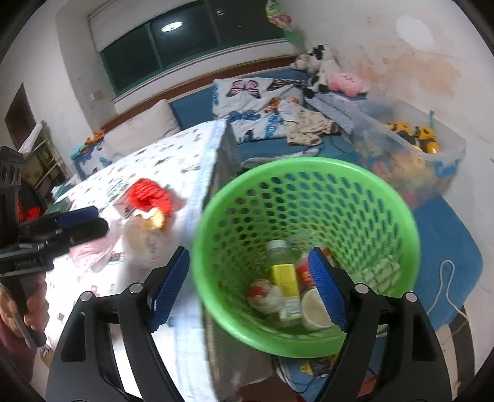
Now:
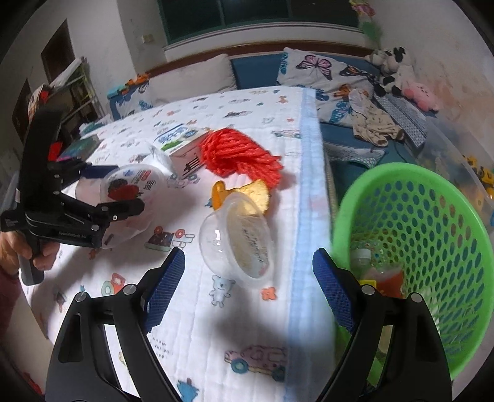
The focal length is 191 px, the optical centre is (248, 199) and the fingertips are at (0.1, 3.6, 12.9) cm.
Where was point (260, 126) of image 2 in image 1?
[174, 168]
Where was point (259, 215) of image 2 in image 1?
[157, 230]
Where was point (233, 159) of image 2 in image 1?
[146, 198]
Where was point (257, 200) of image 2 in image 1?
[157, 220]
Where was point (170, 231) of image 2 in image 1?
[119, 252]
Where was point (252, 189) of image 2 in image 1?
[156, 215]
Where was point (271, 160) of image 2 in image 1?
[162, 194]
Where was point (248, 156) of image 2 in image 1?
[151, 195]
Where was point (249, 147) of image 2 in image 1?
[150, 189]
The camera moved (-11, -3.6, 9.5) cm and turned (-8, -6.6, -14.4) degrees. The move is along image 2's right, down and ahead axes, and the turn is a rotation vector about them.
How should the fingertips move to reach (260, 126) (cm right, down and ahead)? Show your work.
Same point in image 1: (174, 168)
Lens distortion: too large to triangulate
Depth by eye: about 30.9 cm
Right of the camera: about 2.0 cm
Down from the camera: about -12.4 cm
From the fingertips = (right, down, depth) - fingertips = (2.0, -12.4, 30.9) - (0.1, 3.6, 12.9) = (1.9, -16.0, 18.0) cm
Between the fingers? no
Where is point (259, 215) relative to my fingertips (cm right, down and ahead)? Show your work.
Same point in image 1: (157, 230)
Lens distortion: too large to triangulate
Depth by eye: about 16.0 cm
Right of the camera = (x - centre x) * depth / focal length = (259 - 248) * 16.0 / 191 = 0.9 cm
Down from the camera = (y - centre y) * depth / focal length = (215 - 199) * 16.0 / 191 = 1.3 cm
From the fingertips = (right, down, depth) - fingertips = (0.9, 1.3, 16.0) - (0.1, 3.6, 12.9) = (0.8, -2.3, 3.1) cm
Between the fingers? no
